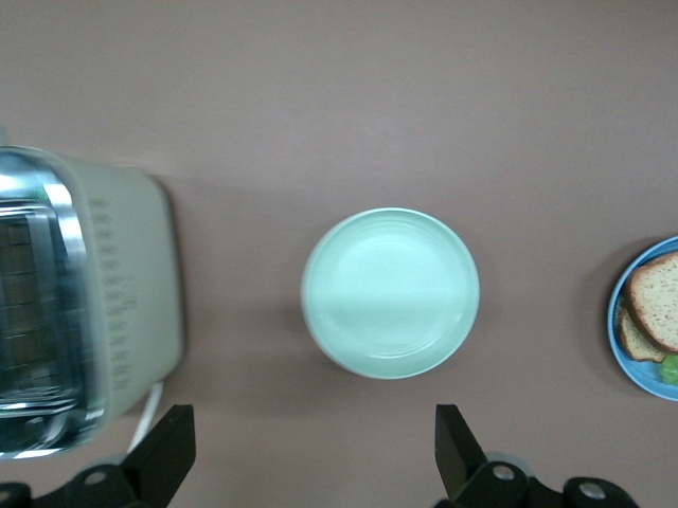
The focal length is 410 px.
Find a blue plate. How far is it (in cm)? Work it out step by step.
Position in the image: (392, 290)
Endpoints: (302, 293), (478, 293)
Apparent size = 478 - 302 = 176 px
Actual size ≈ 20.2 cm
Depth = focal length × actual size / apparent size = 410 × 20.2 / 176 = 47.1 cm
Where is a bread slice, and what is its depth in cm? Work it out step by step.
Position in the image: (634, 343)
Endpoints: (615, 316), (652, 361)
Apparent size = √((652 - 615)² + (361 - 316)²) = 58 px
Actual size ≈ 6.9 cm
Depth = focal length × actual size / apparent size = 410 × 6.9 / 58 = 48.8 cm
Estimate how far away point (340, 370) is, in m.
0.50
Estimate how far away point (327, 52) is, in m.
0.46
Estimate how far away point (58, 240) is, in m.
0.31
